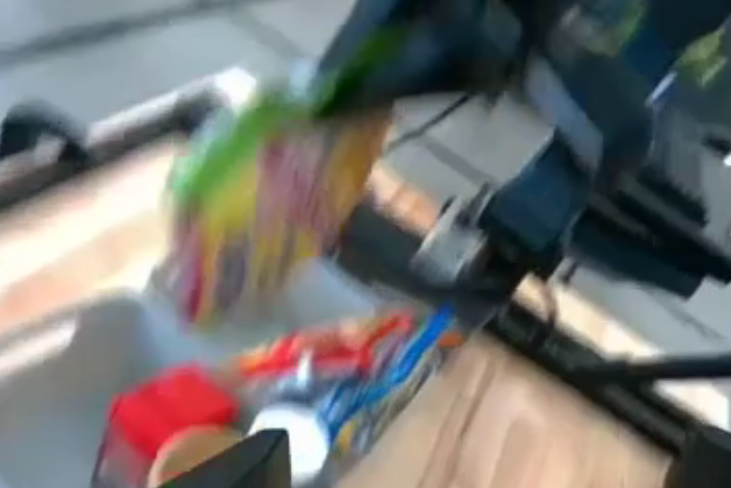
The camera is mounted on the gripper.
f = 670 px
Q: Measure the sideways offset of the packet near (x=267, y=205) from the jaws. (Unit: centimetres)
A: 7.1cm left
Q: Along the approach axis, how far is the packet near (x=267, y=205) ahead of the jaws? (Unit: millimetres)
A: 159mm
